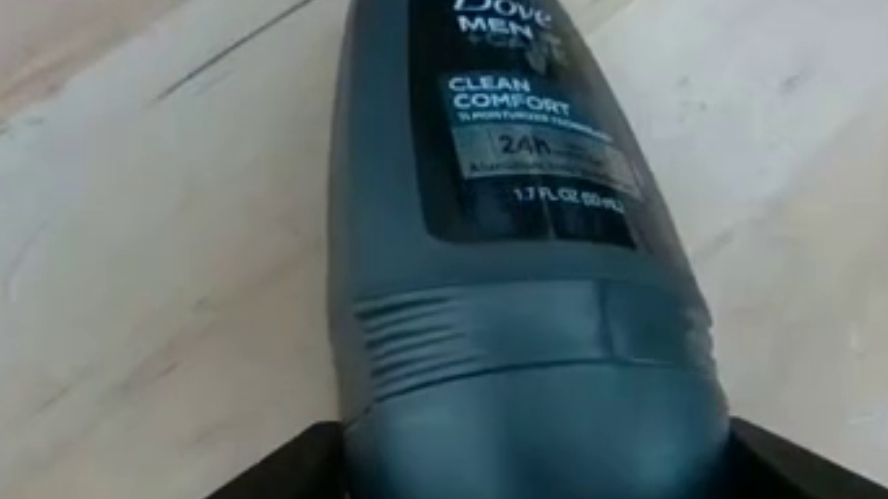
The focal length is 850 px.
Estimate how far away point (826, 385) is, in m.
0.14
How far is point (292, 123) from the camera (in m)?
0.14
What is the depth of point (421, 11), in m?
0.11
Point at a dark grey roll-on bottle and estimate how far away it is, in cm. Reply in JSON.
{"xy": [533, 305], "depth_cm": 8.8}
